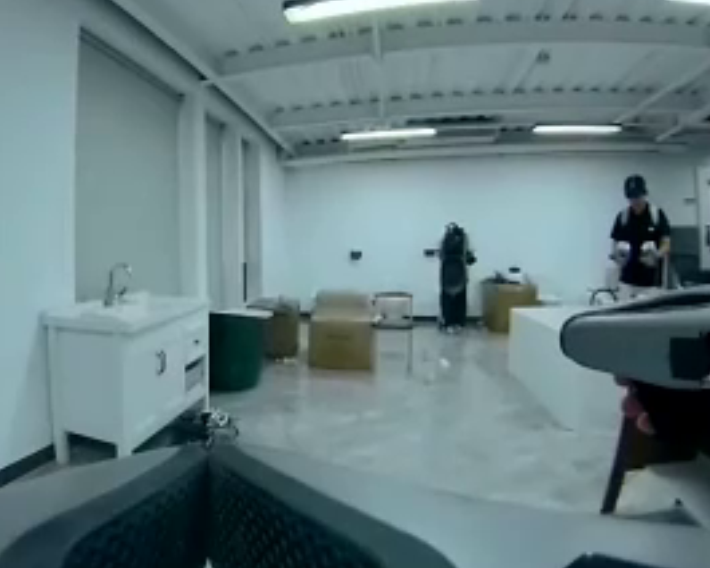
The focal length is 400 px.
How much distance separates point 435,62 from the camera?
12.607 feet

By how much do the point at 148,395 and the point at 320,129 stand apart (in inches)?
166.18

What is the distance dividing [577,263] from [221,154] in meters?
4.99

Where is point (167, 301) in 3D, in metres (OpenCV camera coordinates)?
(-1.208, 0.131, 2.459)

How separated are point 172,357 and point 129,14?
2366mm

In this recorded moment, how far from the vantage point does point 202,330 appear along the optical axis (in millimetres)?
2468

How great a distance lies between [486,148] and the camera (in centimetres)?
552.6

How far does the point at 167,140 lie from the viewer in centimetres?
301.6

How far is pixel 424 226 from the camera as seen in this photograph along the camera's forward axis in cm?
579.9

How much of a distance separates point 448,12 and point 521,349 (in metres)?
2.83

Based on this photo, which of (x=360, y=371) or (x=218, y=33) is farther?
(x=360, y=371)

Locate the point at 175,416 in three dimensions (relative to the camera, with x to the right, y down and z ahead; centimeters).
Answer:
(-98.0, 79.1, 212.0)

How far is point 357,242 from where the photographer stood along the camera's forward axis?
229.20 inches

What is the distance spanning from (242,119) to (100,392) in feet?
12.15

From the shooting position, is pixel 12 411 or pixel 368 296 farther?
pixel 368 296

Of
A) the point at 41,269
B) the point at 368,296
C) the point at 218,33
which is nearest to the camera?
the point at 41,269

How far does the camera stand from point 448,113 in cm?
474.1

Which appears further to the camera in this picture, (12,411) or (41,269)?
(41,269)

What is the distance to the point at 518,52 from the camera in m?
3.64

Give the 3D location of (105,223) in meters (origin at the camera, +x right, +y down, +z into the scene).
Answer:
(-1.556, -0.379, 2.210)

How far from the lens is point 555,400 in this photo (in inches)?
117.12

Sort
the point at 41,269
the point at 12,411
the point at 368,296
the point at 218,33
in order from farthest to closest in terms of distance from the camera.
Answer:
the point at 368,296 > the point at 218,33 > the point at 41,269 > the point at 12,411

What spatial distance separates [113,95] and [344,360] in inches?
119.67
